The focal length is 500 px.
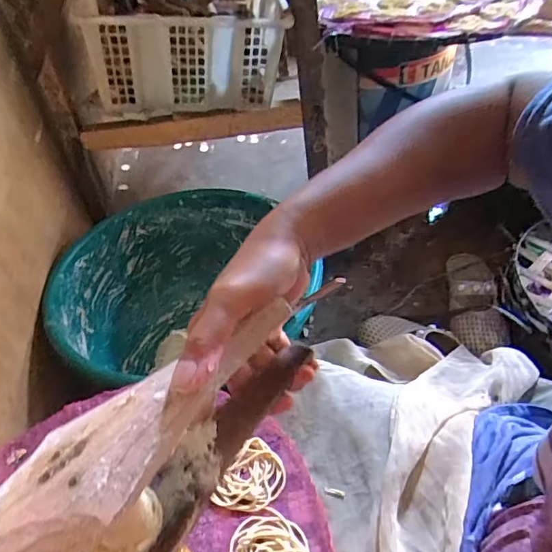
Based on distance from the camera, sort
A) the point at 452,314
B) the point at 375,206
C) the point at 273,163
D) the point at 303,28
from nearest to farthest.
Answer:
1. the point at 375,206
2. the point at 452,314
3. the point at 303,28
4. the point at 273,163

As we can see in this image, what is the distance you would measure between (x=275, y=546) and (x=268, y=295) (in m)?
0.233

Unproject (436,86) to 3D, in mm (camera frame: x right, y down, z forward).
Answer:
(342, -402, 1093)

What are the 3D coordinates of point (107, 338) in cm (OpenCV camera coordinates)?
(-30.7, 11.4, 91.0)

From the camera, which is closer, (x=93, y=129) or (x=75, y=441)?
(x=75, y=441)

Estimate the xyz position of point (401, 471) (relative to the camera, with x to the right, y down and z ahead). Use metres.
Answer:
(0.128, 0.200, 0.505)

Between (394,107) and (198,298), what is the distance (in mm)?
586

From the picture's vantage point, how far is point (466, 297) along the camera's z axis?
0.859 meters

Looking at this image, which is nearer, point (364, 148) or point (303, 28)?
point (364, 148)

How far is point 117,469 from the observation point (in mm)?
243

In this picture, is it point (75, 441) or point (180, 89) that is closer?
point (75, 441)

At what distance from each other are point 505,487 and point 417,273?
1.963ft

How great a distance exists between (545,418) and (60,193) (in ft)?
2.883

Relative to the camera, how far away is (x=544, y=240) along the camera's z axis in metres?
0.880

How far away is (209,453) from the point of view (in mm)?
319

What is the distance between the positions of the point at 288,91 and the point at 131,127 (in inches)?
33.84

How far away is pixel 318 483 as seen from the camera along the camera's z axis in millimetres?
561

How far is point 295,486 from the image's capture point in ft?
1.452

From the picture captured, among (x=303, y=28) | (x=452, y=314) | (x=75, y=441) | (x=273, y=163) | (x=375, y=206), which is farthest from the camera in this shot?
(x=273, y=163)

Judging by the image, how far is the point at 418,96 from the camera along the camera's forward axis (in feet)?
3.569

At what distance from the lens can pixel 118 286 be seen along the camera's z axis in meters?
0.972

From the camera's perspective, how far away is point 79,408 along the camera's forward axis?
0.525 meters

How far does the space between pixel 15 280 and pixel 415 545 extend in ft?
2.063
